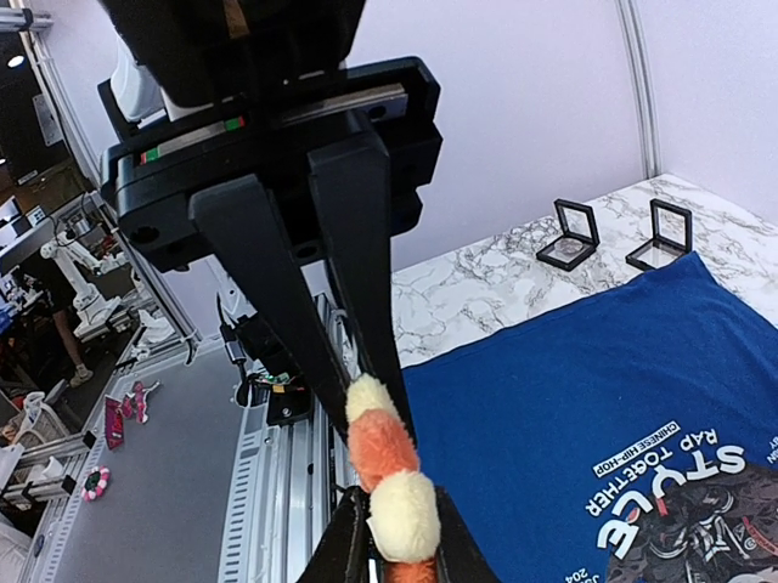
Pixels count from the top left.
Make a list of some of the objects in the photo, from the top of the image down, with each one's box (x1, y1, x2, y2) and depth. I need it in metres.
- blue t-shirt: [405, 254, 778, 583], 0.327 m
- pink toy: [122, 381, 160, 424], 0.682 m
- pink toy: [81, 466, 111, 502], 0.509 m

